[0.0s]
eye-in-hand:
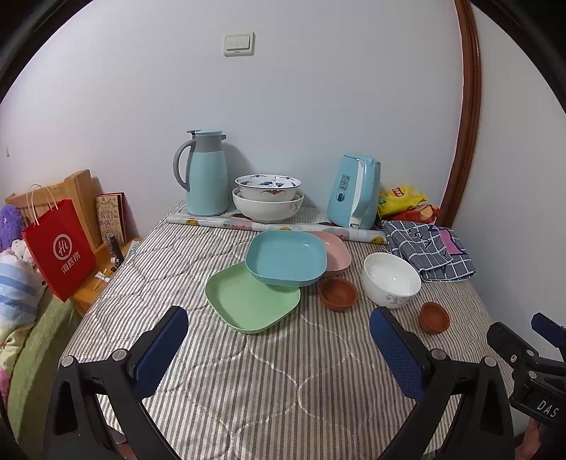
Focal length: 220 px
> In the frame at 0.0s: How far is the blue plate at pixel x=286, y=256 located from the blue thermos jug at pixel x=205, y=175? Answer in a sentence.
The blue thermos jug at pixel x=205, y=175 lies at a distance from the blue plate at pixel x=286, y=256 of about 31.4 centimeters.
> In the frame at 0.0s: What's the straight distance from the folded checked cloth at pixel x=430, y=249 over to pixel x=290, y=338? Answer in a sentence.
The segment joining the folded checked cloth at pixel x=430, y=249 and pixel x=290, y=338 has a length of 43.5 centimeters.
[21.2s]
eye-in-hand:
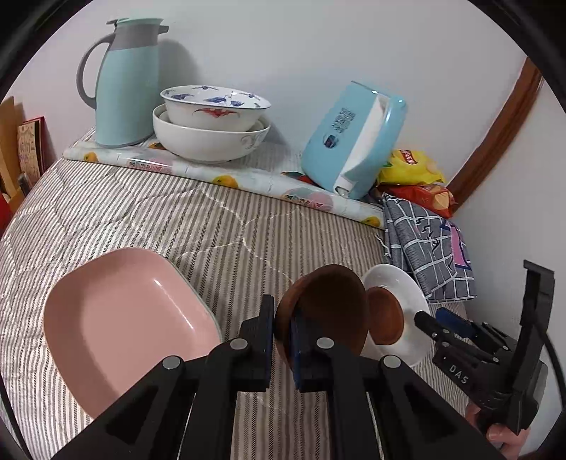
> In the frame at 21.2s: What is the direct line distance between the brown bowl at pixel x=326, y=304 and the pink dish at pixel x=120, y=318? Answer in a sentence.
Going straight from the brown bowl at pixel x=326, y=304 to the pink dish at pixel x=120, y=318 covers 17.8 centimeters.
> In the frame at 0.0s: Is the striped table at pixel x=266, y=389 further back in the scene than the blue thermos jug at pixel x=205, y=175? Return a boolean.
False
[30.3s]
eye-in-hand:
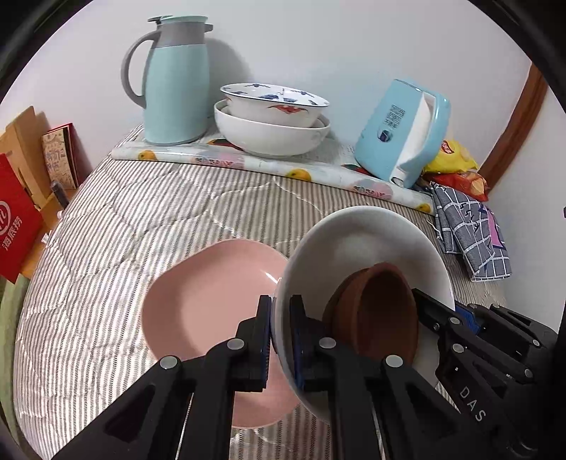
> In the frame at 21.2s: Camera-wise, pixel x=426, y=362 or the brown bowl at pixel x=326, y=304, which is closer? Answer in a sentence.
Out of pixel x=426, y=362 and the brown bowl at pixel x=326, y=304, closest to the camera is the brown bowl at pixel x=326, y=304.
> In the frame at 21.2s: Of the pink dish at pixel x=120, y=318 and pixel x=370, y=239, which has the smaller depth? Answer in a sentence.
The pink dish at pixel x=120, y=318 and pixel x=370, y=239 differ in depth, and the closer of them is the pink dish at pixel x=120, y=318.
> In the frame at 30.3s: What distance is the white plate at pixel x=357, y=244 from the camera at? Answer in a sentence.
The white plate at pixel x=357, y=244 sits 13.5 centimeters from the camera.
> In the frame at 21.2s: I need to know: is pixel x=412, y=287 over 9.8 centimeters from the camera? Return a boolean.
True
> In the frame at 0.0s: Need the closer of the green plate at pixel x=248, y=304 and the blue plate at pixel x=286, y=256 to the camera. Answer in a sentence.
For the green plate at pixel x=248, y=304 versus the blue plate at pixel x=286, y=256, closer to the camera is the green plate.
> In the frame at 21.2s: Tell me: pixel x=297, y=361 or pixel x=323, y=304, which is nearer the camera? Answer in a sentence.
Measured from the camera, the closer of pixel x=297, y=361 and pixel x=323, y=304 is pixel x=297, y=361.
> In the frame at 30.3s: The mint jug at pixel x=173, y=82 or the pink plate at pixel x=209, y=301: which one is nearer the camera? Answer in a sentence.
Comparing the mint jug at pixel x=173, y=82 with the pink plate at pixel x=209, y=301, the nearer to the camera is the pink plate.
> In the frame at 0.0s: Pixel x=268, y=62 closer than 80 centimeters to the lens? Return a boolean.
True
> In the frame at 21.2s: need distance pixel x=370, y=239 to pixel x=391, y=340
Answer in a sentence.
As the crow flies, pixel x=370, y=239 to pixel x=391, y=340 is 18.3 centimeters.
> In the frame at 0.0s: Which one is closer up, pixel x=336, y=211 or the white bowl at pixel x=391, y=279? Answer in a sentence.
In the depth comparison of pixel x=336, y=211 and the white bowl at pixel x=391, y=279, the closer one is the white bowl at pixel x=391, y=279.
